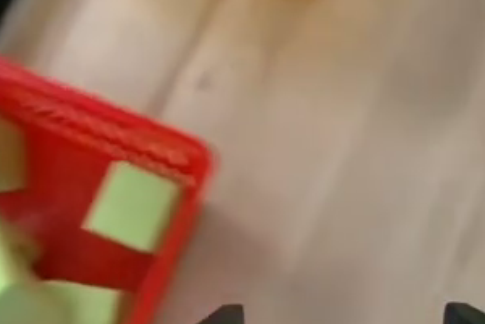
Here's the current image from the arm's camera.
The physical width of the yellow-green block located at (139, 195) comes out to 3 cm.
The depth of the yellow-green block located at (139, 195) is 21 cm.
